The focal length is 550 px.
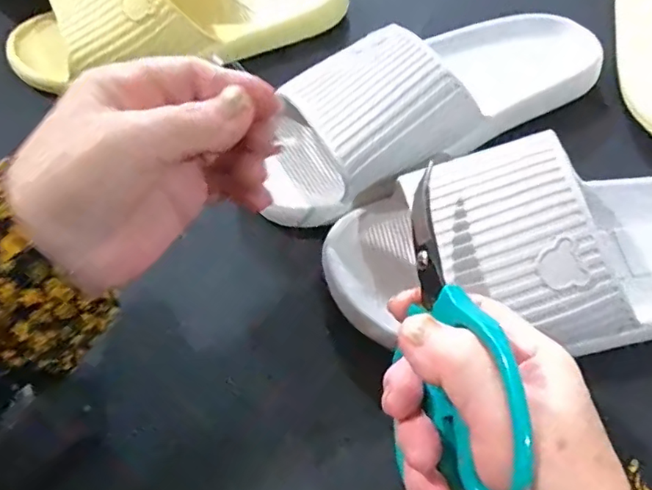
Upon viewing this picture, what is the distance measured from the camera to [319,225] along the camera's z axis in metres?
0.327

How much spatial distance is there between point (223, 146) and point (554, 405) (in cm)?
16.3

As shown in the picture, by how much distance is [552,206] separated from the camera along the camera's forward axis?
0.842 feet

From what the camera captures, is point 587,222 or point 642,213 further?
point 642,213

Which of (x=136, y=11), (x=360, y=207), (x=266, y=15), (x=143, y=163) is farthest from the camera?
(x=266, y=15)

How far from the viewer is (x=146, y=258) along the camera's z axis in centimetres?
24.3

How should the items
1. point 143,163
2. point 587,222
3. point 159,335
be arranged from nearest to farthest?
point 143,163
point 587,222
point 159,335

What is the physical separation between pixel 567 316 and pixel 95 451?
0.769 ft

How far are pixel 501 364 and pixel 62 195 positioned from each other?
0.550 ft

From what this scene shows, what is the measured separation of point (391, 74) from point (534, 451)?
22.0 cm

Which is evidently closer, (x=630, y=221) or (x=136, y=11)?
(x=630, y=221)

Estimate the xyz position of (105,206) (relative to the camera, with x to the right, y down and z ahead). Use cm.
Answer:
(-8.4, -1.4, 21.5)

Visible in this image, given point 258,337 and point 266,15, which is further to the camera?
point 266,15

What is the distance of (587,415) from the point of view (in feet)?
0.639

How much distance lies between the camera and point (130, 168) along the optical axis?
0.216m

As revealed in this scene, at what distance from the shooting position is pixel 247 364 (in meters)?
0.295

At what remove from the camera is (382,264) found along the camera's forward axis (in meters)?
0.306

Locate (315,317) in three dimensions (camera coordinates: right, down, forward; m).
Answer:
(-0.006, 0.040, 0.305)

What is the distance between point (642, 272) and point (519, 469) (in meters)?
0.169

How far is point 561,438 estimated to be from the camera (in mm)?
182

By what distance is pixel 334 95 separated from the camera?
33.5 cm

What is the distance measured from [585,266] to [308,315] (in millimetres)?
143

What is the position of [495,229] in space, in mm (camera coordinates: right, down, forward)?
(82, -7, 266)
